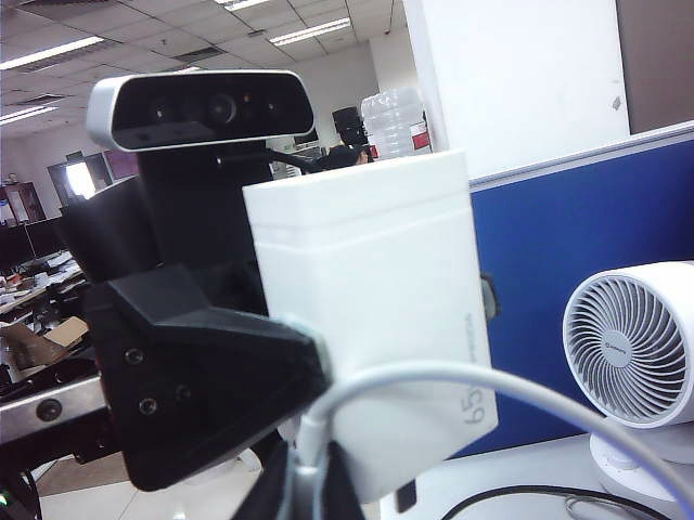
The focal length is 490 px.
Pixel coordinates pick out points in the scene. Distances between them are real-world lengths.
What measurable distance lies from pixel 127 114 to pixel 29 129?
600.8 centimetres

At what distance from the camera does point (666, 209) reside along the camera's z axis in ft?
2.171

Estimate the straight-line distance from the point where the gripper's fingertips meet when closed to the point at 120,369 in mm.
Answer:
68

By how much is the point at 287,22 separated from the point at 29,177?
3152 millimetres

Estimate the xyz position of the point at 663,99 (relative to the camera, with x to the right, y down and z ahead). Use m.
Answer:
(0.860, -0.443, 1.374)

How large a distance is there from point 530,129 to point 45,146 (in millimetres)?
5251

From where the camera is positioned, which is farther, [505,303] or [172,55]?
[172,55]

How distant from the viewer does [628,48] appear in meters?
1.473

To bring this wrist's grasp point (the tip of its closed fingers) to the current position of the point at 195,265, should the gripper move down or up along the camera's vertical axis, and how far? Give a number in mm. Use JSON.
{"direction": "up", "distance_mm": 34}

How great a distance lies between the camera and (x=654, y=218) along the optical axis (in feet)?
2.178

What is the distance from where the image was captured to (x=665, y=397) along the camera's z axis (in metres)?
0.541

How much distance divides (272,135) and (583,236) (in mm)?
598

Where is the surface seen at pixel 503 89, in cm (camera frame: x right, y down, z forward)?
(44.8, -50.4, 147.6)

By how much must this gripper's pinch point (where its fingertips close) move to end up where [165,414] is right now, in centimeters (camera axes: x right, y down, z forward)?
(-4.3, 0.6, 4.2)

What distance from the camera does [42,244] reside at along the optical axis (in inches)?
128.02

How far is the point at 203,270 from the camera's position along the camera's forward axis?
0.180 meters

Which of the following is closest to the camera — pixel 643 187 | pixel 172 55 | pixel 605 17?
pixel 643 187

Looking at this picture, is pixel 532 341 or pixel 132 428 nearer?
pixel 132 428

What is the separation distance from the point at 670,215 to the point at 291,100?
2.169 feet

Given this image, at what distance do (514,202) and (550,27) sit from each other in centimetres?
104.9

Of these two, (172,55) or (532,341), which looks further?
(172,55)

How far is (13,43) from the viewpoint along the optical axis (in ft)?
11.069

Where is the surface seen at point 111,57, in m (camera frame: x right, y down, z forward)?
(-2.094, -1.735, 4.285)

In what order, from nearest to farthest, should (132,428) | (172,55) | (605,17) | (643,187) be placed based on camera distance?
(132,428)
(643,187)
(605,17)
(172,55)

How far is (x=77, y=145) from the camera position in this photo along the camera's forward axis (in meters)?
5.112

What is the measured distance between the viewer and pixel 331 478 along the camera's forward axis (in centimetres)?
8.4

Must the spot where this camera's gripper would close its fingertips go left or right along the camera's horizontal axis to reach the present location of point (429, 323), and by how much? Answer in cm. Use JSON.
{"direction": "right", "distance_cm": 2.5}
